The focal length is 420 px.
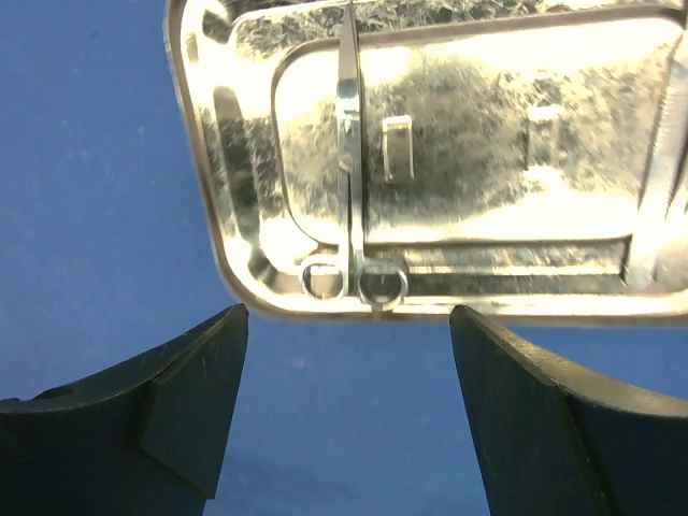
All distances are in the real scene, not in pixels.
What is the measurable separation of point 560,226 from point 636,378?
94 millimetres

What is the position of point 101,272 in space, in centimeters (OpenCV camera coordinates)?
(-14.3, 0.4, 23.9)

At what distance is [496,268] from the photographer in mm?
199

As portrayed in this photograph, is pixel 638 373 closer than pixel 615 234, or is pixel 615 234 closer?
pixel 615 234

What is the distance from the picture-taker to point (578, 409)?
0.216 feet

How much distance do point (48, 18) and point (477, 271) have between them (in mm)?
225

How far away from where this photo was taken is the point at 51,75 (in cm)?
19.7

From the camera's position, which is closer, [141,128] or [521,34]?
[521,34]

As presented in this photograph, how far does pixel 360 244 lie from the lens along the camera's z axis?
0.205m

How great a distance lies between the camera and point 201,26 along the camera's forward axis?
173mm

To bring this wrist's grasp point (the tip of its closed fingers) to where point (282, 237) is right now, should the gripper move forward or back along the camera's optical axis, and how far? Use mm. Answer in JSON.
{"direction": "forward", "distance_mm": 60}

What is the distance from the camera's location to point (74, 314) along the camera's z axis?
25.4cm

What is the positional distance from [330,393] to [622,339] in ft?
0.506

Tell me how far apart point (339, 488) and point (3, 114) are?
0.283 metres

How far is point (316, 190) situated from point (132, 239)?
10.8 centimetres

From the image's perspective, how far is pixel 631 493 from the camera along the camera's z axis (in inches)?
2.30

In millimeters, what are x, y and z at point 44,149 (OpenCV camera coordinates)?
(-158, -59, 214)

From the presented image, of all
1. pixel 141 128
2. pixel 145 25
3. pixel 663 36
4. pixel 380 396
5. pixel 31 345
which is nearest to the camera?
pixel 663 36

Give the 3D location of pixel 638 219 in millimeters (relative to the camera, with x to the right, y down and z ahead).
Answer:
(122, -19, 179)

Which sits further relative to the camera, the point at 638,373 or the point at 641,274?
the point at 638,373

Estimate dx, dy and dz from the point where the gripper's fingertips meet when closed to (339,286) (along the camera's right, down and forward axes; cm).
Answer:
(-0.5, -0.7, 6.6)

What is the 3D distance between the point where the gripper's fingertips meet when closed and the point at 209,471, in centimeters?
6.5

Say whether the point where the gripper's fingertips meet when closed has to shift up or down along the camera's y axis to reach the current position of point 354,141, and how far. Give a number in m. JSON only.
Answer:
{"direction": "up", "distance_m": 0.072}

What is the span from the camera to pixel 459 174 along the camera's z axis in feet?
0.604

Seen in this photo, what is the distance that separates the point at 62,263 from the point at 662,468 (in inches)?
11.05

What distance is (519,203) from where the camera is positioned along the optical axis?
18.5cm

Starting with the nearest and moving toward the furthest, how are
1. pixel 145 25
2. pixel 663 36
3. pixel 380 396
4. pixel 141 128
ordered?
pixel 663 36
pixel 145 25
pixel 141 128
pixel 380 396
